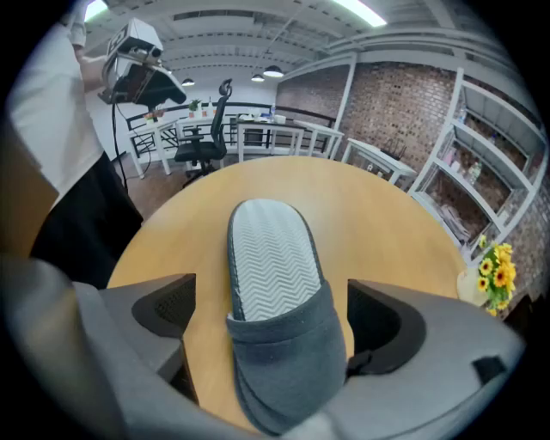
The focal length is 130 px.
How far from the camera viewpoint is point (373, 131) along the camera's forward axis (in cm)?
179.3

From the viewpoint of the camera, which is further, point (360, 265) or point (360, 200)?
point (360, 200)

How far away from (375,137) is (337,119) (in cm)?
104.6

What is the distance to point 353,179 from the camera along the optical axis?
44.1cm

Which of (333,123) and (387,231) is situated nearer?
(387,231)

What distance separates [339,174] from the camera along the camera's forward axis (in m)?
0.447

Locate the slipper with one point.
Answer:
[267,267]

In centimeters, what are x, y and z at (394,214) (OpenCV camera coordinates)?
(38.7, -0.6, 32.6)

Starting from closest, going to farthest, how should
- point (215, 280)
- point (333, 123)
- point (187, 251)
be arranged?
point (215, 280) → point (187, 251) → point (333, 123)

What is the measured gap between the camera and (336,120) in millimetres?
2397

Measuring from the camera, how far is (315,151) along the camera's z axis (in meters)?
2.980

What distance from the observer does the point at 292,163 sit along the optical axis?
0.453 metres

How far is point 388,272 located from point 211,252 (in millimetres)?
318

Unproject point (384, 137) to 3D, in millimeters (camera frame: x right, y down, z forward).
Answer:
(1920, -1361, 1632)

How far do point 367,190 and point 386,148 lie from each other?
2.315 m

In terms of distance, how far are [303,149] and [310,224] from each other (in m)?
3.286

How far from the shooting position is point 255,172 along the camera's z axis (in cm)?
37.8

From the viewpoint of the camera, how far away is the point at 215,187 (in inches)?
12.04
